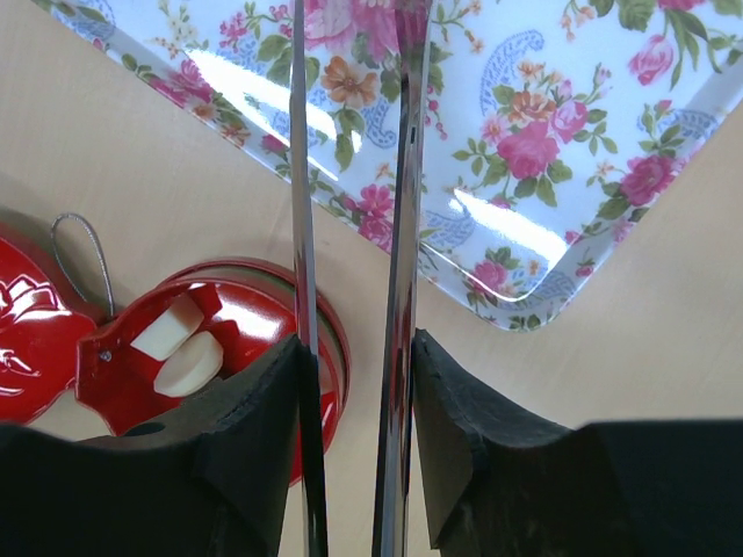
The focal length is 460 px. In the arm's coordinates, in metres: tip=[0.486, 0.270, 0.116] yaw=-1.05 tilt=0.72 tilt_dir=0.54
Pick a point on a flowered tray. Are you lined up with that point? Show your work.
Flowered tray: at (571, 109)
Spot straight below the gripper: (366, 297)
Error right in the picture ≈ 0.091 m
Error up in the picture ≈ 0.085 m
Picture right, in the arm's axes = (cos(yaw), sin(yaw)) = (cos(-1.05), sin(-1.05)) = (0.498, -0.867)
Picture up, in the arm's axes = (-sin(yaw), cos(yaw)) = (0.867, 0.498)
Move = error right × picture right + error up × picture up = 0.091 × (0.498, -0.867) + 0.085 × (0.867, 0.498) = (0.119, -0.037) m
Target = tip + move = (0.486, 0.270) + (0.119, -0.037) = (0.605, 0.233) m
Length of the move = √(0.119² + (-0.037)²) = 0.125 m
Lined up (within 0.02 m)? 0.125 ≥ 0.02, so no
